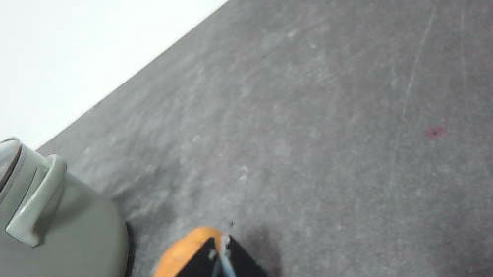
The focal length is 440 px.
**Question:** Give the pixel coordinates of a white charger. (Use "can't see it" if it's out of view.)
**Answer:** can't see it

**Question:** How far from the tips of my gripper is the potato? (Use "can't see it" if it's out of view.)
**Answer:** That's about 123 mm.

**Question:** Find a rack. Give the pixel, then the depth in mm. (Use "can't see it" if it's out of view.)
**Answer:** can't see it

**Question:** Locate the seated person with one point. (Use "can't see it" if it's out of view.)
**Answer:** can't see it

